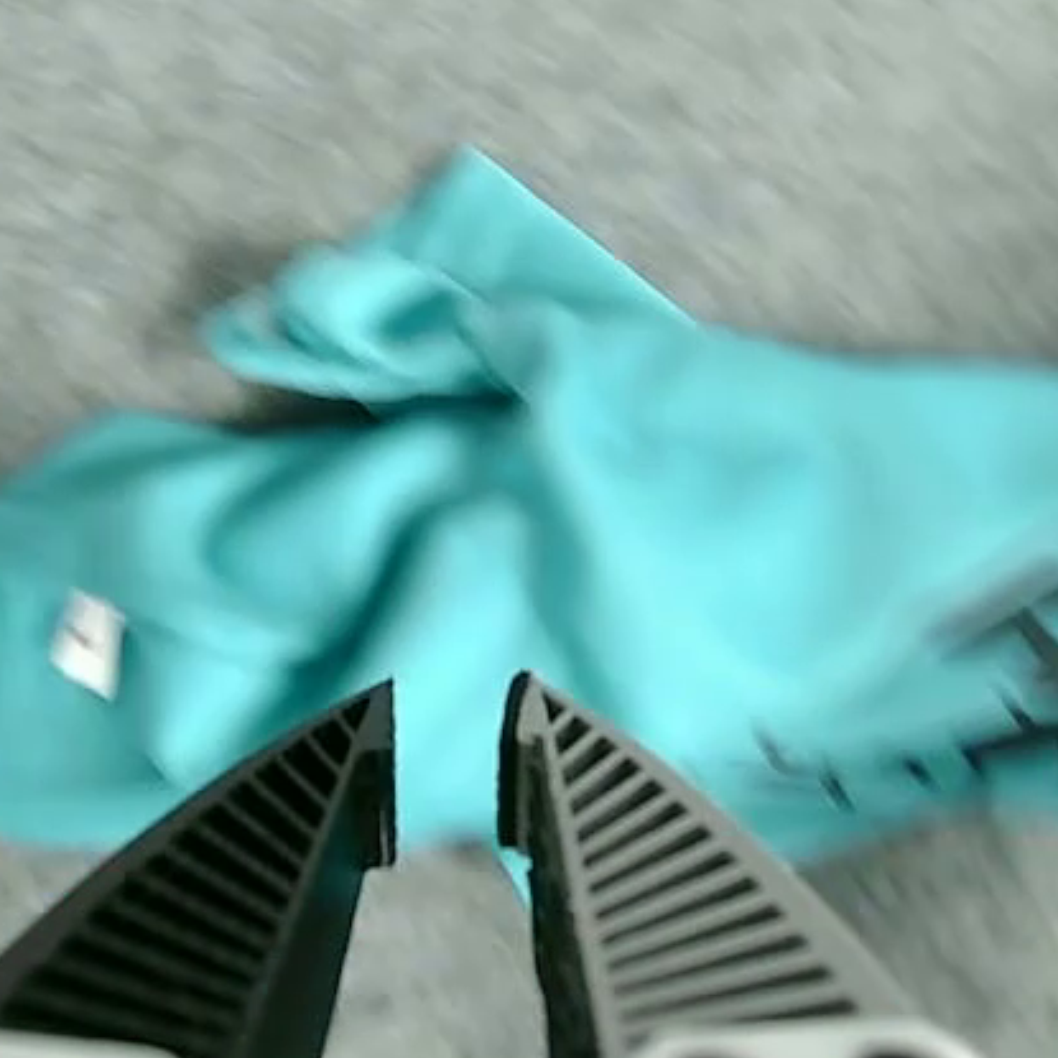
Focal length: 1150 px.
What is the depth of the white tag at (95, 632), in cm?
21.9
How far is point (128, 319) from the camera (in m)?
0.236
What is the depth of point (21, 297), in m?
0.236
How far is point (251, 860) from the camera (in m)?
0.100
